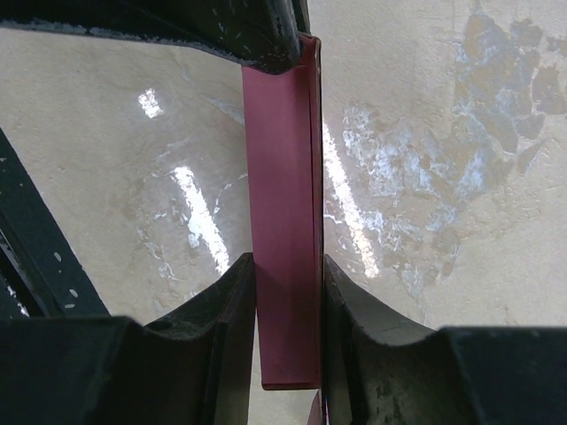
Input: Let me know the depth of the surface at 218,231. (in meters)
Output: 0.208 m.
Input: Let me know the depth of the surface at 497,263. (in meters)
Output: 0.225 m.
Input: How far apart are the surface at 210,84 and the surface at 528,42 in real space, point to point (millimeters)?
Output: 183 mm.
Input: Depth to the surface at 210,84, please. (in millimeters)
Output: 191 mm.
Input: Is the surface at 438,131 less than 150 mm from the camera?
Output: Nope.
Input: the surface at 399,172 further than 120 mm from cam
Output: Yep.
